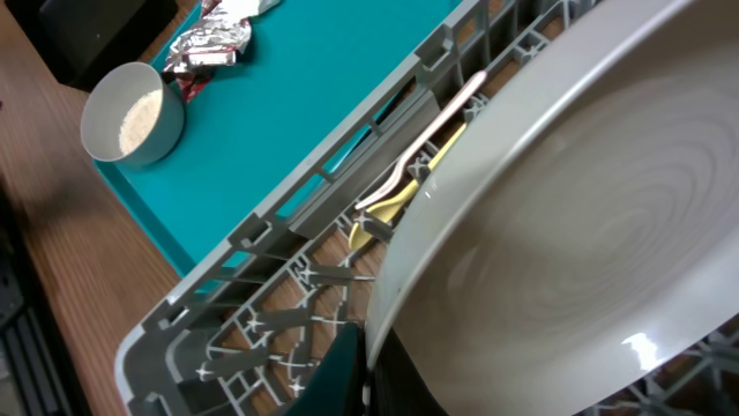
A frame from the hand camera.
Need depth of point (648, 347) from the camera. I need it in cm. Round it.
roughly 17cm
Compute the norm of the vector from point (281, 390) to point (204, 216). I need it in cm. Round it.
roughly 20cm
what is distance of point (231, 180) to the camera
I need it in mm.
roughly 405mm
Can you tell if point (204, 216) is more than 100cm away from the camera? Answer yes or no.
no
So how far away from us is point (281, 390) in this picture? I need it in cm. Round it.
roughly 33cm
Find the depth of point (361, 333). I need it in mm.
roughly 87mm
